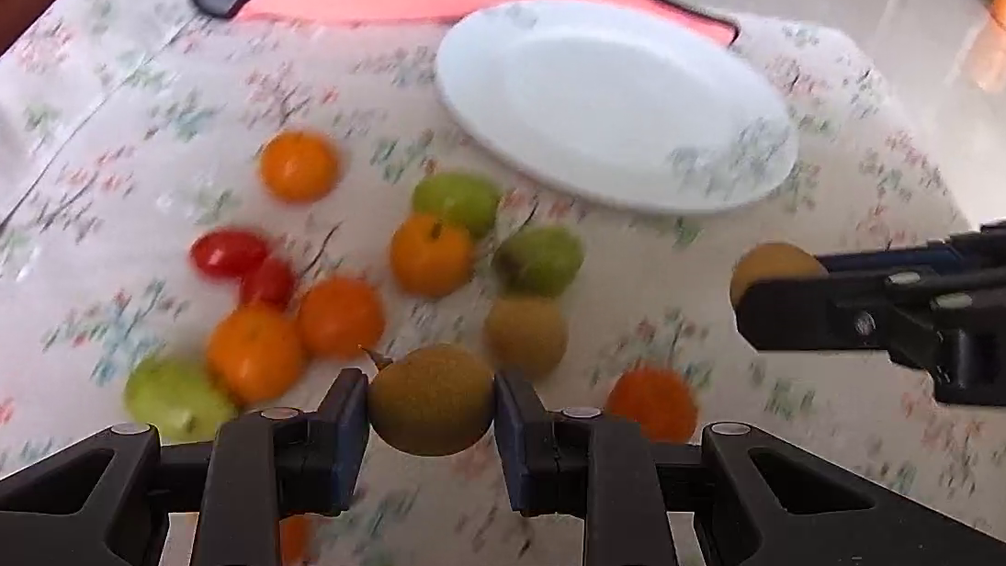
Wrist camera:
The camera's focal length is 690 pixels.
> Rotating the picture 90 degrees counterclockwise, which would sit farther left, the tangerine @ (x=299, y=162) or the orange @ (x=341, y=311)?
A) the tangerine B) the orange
A) the tangerine
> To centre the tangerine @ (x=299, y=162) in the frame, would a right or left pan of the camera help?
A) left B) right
A) left
